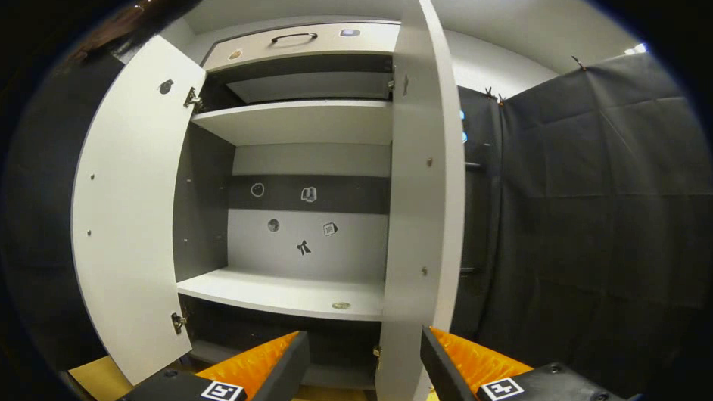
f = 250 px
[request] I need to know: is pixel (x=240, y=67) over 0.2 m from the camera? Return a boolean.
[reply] true
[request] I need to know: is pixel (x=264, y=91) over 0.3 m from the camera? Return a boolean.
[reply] true
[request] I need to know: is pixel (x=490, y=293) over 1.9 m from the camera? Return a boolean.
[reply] false
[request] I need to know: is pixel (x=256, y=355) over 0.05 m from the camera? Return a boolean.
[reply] true
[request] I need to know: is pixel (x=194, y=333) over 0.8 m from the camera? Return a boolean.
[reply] false
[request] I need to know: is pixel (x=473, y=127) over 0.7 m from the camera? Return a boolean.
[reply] true
